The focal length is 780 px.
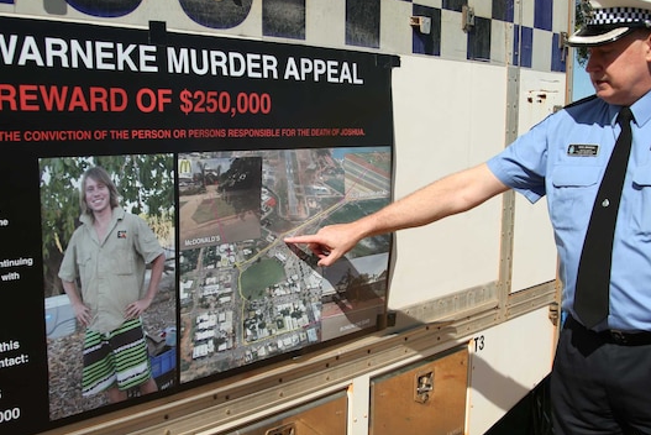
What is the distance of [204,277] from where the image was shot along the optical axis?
205 centimetres

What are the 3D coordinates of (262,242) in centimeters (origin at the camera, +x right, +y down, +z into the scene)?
(-18, 7, 222)

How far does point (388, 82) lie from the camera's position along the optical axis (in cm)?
260

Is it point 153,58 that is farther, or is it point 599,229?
point 599,229

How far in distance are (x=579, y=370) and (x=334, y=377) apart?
2.46 ft

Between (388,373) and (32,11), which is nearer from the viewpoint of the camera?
(32,11)

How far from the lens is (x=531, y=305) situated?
365 cm

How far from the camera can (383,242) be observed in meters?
2.63

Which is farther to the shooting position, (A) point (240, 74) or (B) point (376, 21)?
(B) point (376, 21)

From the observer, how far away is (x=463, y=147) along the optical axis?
302 cm

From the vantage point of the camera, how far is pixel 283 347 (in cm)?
232

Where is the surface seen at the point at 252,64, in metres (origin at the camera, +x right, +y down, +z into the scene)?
(-0.20, -0.42, 2.14)

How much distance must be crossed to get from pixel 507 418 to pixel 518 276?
161cm

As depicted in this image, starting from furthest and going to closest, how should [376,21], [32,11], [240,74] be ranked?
[376,21] → [240,74] → [32,11]

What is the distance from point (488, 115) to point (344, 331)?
1180 millimetres

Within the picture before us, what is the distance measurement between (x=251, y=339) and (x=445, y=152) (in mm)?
1123

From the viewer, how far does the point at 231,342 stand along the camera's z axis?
215 centimetres

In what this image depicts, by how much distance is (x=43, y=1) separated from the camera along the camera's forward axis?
5.48ft

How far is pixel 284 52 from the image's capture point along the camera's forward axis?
7.32 feet

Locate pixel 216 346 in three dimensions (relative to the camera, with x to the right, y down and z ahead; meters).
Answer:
(-0.29, 0.35, 2.11)

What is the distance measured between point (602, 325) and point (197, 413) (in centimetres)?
116

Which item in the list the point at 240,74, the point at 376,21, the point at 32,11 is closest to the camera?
the point at 32,11

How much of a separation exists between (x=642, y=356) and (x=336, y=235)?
926mm
